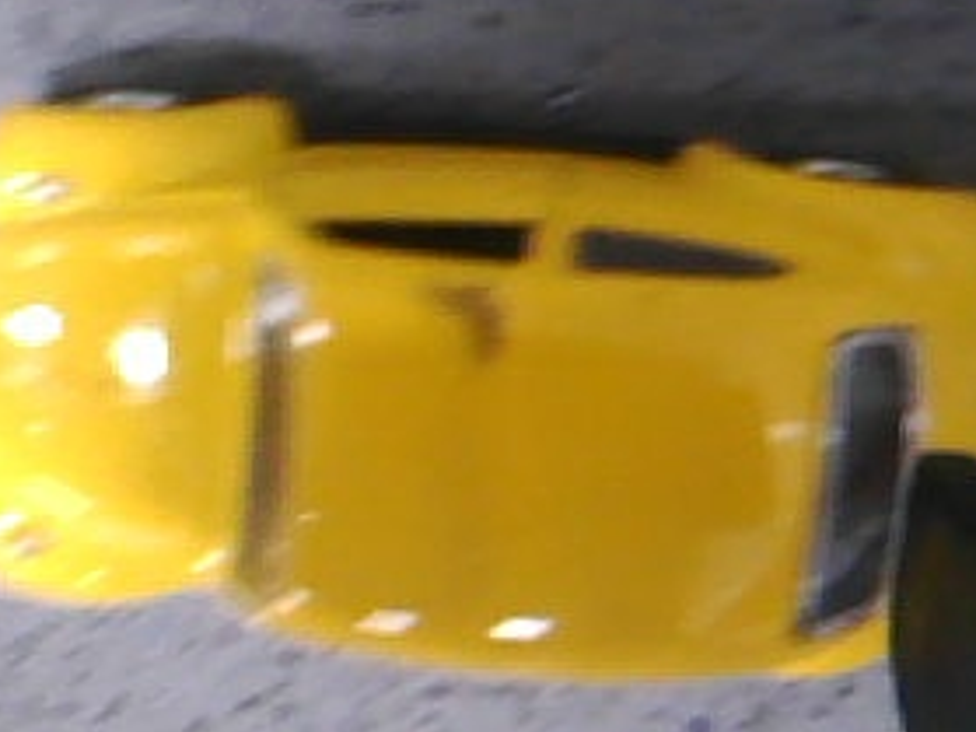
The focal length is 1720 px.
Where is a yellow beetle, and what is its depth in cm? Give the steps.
Position in the image: (463, 408)
Endpoints: (464, 665), (517, 153)
Apparent size = sqrt((517 - 464)**2 + (665 - 153)**2) = 515 px
Actual size ~ 4.4 cm
Depth = focal length * actual size / apparent size = 1720 * 4.4 / 515 = 14.7 cm
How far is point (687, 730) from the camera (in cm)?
17.9
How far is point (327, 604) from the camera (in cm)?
14.5
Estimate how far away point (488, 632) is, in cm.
14.3
